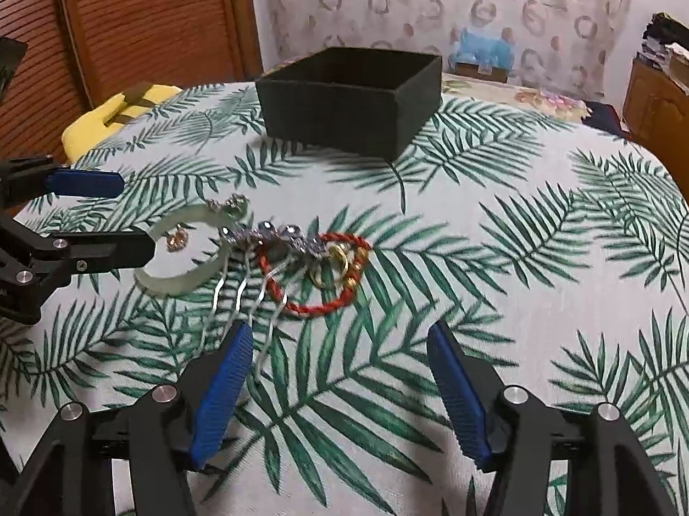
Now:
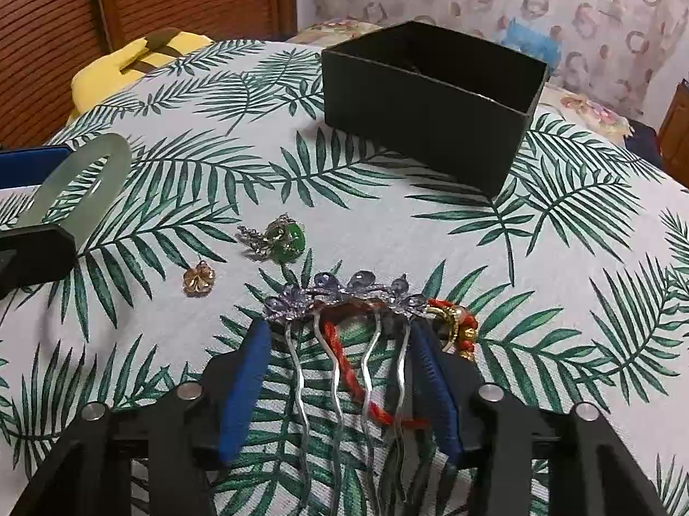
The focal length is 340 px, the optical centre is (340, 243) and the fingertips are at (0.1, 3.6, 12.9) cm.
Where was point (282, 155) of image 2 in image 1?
[235, 161]
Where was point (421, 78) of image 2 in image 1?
[325, 86]
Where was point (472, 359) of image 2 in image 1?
[365, 263]
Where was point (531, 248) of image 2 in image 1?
[423, 189]
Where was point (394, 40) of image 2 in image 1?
[317, 65]
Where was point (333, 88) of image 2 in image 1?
[267, 107]
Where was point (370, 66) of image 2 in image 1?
[291, 85]
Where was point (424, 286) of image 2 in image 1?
[331, 222]
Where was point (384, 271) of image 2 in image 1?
[303, 218]
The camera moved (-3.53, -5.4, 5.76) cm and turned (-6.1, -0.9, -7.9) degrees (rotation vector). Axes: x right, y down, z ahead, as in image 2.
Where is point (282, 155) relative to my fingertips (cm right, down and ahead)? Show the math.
Same point in image 1: (235, 161)
Lens distortion: too large to triangulate
Depth by eye: about 20.6 cm
Right of the camera: about -3.6 cm
Down from the camera: about -5.5 cm
Offset = (right, down, depth) - fingertips = (-3.6, -5.5, 20.6) - (0.1, 3.6, 12.9) = (-3.7, -9.1, 7.7) cm
Would the fingertips close on that exact spot? no
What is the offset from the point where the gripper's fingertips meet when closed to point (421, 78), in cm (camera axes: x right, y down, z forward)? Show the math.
Same point in image 1: (325, 86)
Lens distortion: too large to triangulate
Depth by eye: about 15.9 cm
Right of the camera: about 4.2 cm
Down from the camera: about -8.6 cm
Offset = (right, down, depth) - fingertips = (4.2, -8.6, 15.9) - (0.1, 3.6, 12.9) = (4.1, -12.2, 3.0) cm
Would the fingertips close on that exact spot? no
